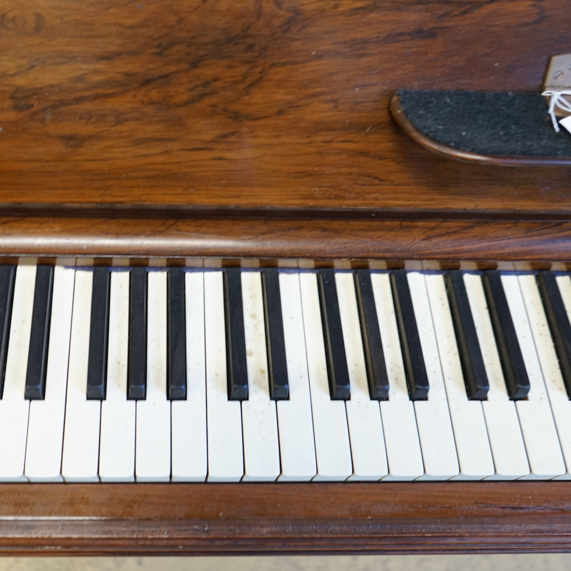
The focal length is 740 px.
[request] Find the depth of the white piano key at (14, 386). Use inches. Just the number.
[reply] 19.6
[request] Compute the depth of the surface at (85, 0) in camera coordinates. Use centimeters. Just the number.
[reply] 45.7
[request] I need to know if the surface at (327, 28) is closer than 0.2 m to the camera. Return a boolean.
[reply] False
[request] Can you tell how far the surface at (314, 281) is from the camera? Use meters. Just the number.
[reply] 0.535
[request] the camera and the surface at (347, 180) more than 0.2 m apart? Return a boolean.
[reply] True
